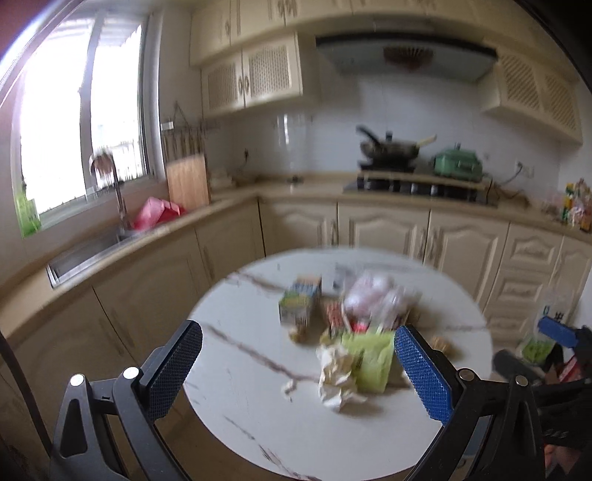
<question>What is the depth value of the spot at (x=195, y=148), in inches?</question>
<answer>about 55.5in</answer>
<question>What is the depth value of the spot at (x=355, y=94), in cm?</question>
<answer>about 130.2cm</answer>
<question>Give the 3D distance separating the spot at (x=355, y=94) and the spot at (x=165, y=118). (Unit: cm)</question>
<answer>about 124.4cm</answer>
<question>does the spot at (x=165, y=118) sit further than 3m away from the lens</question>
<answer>no</answer>
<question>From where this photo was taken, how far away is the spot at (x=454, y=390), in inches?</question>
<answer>about 2.4in</answer>
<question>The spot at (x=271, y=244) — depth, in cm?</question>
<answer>about 136.8cm</answer>
